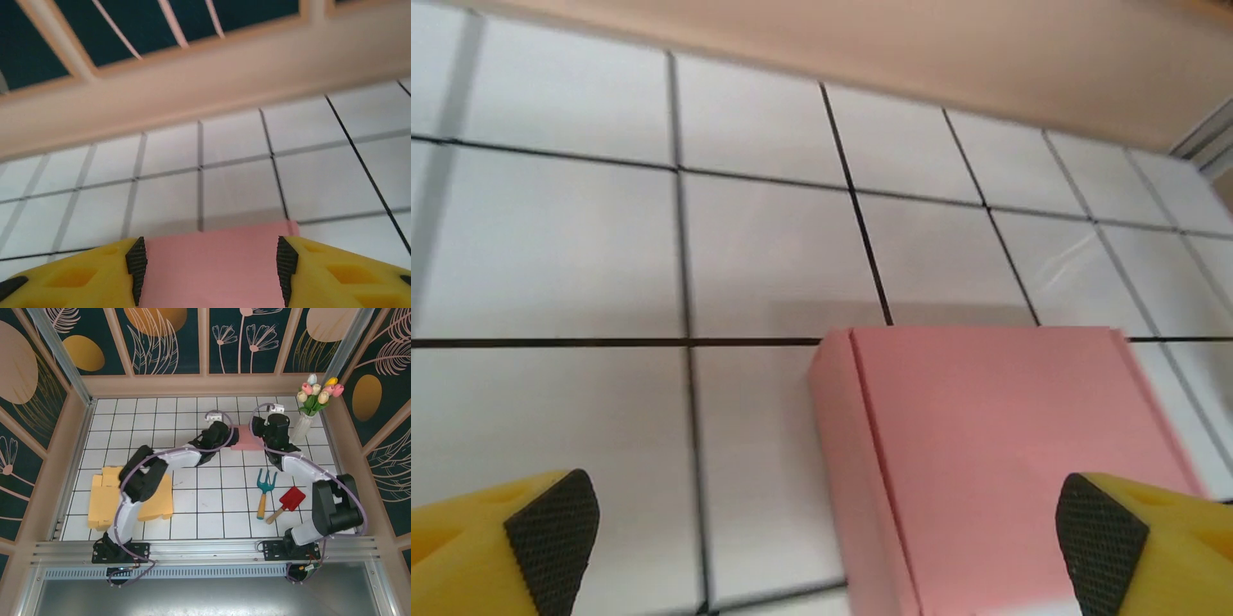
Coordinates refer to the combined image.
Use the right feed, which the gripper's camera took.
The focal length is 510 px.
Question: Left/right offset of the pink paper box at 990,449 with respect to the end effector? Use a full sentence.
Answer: Compared with the fingertips, the pink paper box at 990,449 sits off to the side by 6.1 centimeters to the right.

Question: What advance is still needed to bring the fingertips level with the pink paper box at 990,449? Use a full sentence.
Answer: To be level with the pink paper box at 990,449, the gripper must still advance 7.6 centimeters.

